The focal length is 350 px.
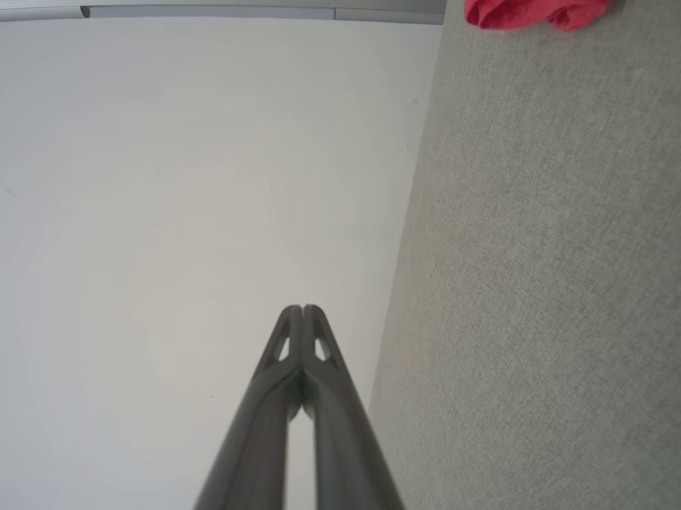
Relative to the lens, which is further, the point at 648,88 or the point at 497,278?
the point at 497,278

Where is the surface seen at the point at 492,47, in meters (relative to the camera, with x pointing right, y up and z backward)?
(0.097, 0.133, -0.230)

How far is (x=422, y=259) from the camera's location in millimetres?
336

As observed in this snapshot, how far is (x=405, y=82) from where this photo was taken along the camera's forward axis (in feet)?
1.722

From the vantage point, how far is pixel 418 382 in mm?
338

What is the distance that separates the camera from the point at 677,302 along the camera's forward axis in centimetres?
12.5

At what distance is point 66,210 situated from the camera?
0.500m

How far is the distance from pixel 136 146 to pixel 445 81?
0.436 metres

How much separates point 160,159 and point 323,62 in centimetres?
28.1

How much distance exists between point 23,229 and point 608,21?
0.710 m

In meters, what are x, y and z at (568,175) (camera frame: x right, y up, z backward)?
(0.103, 0.036, -0.168)

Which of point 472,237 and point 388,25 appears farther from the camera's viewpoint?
point 388,25

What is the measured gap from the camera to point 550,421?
0.178m

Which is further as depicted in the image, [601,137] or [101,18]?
[101,18]

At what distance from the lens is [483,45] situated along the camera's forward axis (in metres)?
0.241

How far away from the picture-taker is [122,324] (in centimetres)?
58.0

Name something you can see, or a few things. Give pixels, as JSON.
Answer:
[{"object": "garment", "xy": [534, 13]}]

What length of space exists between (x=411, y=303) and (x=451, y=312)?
94 mm
